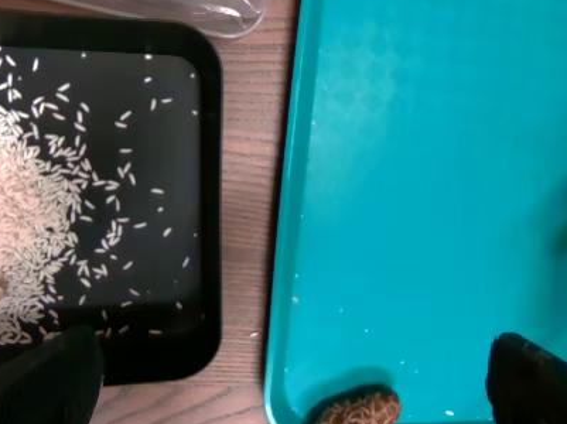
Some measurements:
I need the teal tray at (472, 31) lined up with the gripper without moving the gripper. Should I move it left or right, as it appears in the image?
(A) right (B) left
(B) left
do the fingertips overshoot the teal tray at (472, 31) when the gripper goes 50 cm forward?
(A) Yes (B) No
(A) Yes
